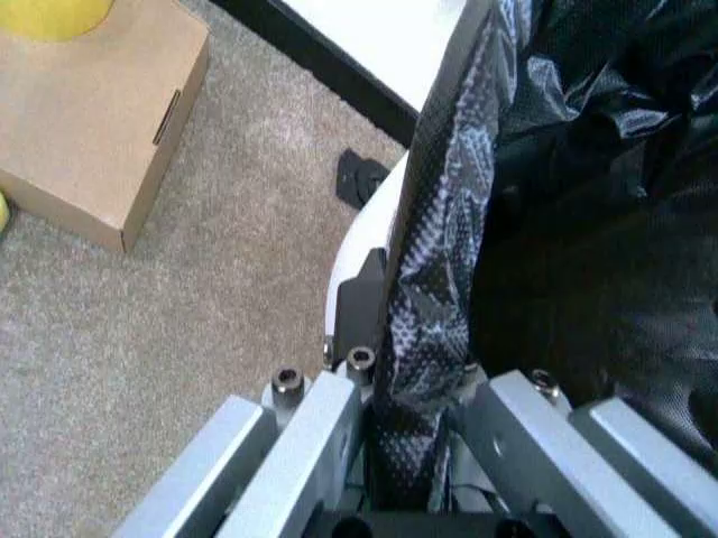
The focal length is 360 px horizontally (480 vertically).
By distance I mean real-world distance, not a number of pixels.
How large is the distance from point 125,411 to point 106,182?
14.7 centimetres

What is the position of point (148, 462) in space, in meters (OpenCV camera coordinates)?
(-0.181, 0.124, 0.311)

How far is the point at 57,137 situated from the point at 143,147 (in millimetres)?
59

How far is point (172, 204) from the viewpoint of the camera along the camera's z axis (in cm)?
36.7

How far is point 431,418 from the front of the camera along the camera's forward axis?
8.5 cm

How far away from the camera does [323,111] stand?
0.484 metres

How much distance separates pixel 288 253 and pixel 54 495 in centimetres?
25.5

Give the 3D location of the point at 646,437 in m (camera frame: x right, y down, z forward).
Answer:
(0.057, 0.025, 0.071)

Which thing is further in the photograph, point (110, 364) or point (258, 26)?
point (258, 26)

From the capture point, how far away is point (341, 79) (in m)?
0.480

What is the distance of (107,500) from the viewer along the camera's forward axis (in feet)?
0.957

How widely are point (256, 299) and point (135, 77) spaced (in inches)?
7.50

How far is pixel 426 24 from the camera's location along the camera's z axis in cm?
41.2

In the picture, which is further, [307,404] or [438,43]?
[438,43]

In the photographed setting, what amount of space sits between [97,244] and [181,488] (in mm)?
332

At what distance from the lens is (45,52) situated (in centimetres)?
29.3

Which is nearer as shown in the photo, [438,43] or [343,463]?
[343,463]

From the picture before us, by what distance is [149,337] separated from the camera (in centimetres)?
33.2

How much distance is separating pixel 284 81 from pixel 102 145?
9.01 inches

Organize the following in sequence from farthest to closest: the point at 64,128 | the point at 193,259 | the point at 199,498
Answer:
the point at 193,259, the point at 64,128, the point at 199,498

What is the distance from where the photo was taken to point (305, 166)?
45.4 cm

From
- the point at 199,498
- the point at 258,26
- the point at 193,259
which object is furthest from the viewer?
the point at 258,26

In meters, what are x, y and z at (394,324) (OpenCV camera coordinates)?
(0.009, 0.009, 0.085)
